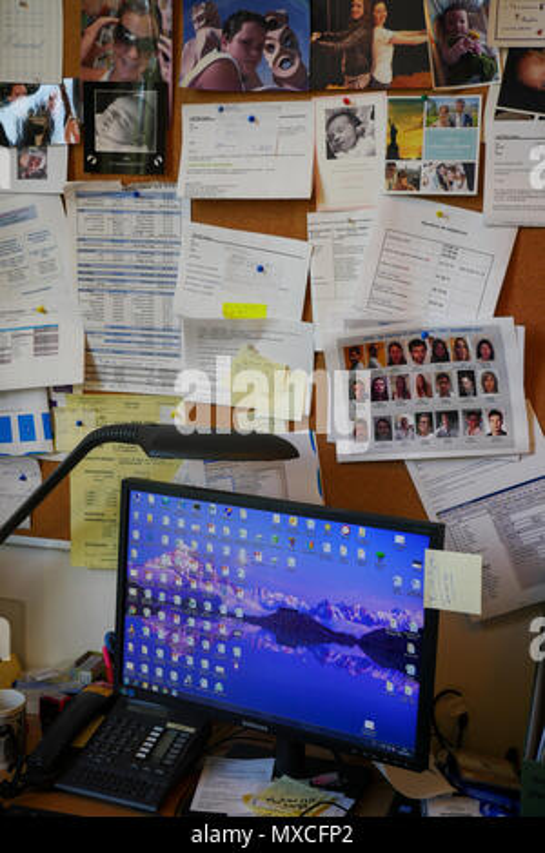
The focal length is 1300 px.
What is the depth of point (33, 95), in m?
1.845
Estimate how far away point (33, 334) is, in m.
1.893
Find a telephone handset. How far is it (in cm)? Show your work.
Pixel: (66, 734)
Edges: (28, 783), (100, 686)
Span in pixels = √((100 − 28)² + (783 − 686)²) = 121 px
Actual span ≈ 15.9 cm
Depth = focal length × actual span ÷ span in pixels = 1300 × 15.9 ÷ 121 = 170.8 cm
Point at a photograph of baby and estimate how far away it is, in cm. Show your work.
Pixel: (124, 127)
Edges: (122, 86), (128, 173)
Span in pixels = √((128 − 122)² + (173 − 86)²) = 87 px
Actual span ≈ 12.2 cm
Depth = focal length × actual span ÷ span in pixels = 1300 × 12.2 ÷ 87 = 182.3 cm
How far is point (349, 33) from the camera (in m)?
1.706
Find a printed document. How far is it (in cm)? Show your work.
Pixel: (128, 285)
Edges: (122, 191), (135, 392)
Span in pixels = √((135 − 122)² + (392 − 191)²) = 201 px
Actual span ≈ 28.9 cm
Depth = focal length × actual span ÷ span in pixels = 1300 × 28.9 ÷ 201 = 186.9 cm
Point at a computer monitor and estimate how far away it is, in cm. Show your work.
Pixel: (280, 617)
Edges: (120, 552), (433, 683)
Span in pixels = √((433 − 120)² + (683 − 552)²) = 339 px
Actual span ≈ 42.9 cm
Depth = focal length × actual span ÷ span in pixels = 1300 × 42.9 ÷ 339 = 164.5 cm
